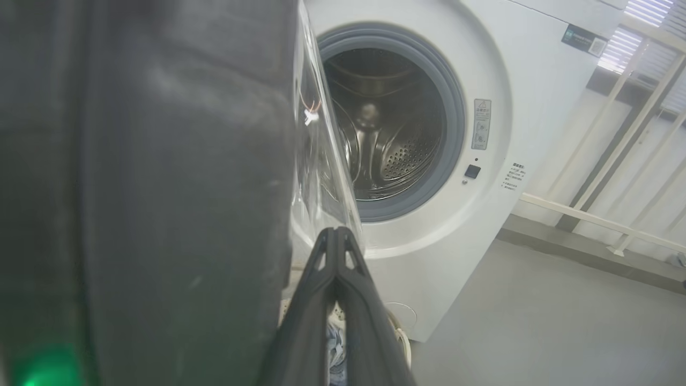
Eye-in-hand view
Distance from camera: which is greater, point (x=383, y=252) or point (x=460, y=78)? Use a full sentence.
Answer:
As for point (x=383, y=252) and point (x=460, y=78), the farther away is point (x=383, y=252).
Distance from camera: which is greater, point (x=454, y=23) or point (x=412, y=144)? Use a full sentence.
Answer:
As for point (x=454, y=23) and point (x=412, y=144), the farther away is point (x=412, y=144).
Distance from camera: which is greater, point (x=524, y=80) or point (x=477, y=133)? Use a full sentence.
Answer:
As for point (x=524, y=80) and point (x=477, y=133), the farther away is point (x=477, y=133).
